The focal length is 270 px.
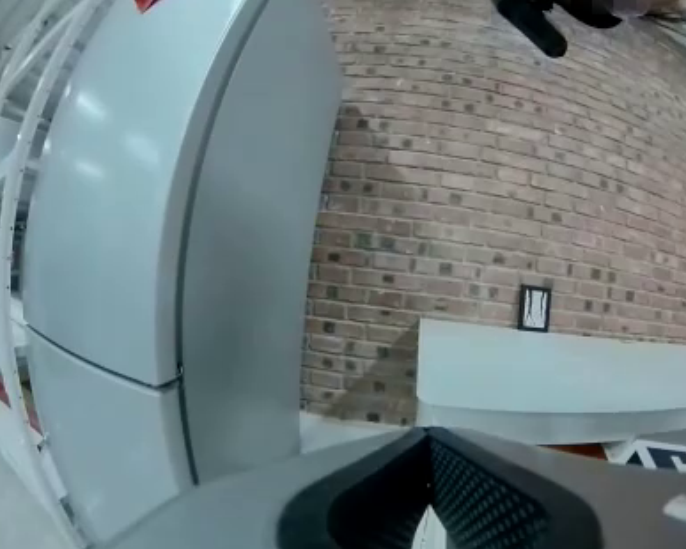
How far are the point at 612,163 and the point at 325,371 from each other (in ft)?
4.331

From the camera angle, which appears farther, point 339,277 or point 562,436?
point 339,277

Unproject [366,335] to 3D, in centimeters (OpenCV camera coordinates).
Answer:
(7.1, 19.9, 85.8)

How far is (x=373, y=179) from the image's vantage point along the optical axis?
86.9 centimetres

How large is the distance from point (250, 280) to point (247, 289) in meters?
0.019

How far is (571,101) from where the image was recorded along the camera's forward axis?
69.0cm

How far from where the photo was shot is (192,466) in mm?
367

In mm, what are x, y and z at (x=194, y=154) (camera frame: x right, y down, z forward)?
(-209, -163, 353)

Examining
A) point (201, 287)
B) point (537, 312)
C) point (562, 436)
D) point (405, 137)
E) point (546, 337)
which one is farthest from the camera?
point (405, 137)

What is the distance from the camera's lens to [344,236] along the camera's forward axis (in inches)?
34.87

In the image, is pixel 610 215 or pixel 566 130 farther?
pixel 566 130

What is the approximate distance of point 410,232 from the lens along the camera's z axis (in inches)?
32.80

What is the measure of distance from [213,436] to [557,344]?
79.6cm

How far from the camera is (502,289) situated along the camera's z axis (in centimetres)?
75.0

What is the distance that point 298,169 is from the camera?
0.667 metres

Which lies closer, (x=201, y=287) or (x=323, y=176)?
(x=201, y=287)

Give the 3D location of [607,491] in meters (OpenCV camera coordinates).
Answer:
(0.059, 0.052, 0.030)

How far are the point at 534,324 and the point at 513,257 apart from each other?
0.773ft

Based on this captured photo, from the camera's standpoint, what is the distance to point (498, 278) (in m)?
0.755

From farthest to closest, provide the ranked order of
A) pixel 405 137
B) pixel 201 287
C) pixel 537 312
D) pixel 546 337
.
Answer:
pixel 405 137 > pixel 537 312 > pixel 546 337 > pixel 201 287

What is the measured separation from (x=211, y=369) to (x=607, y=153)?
1.357m

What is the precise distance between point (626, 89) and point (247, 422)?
1788 mm

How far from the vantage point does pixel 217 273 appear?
44.0 cm
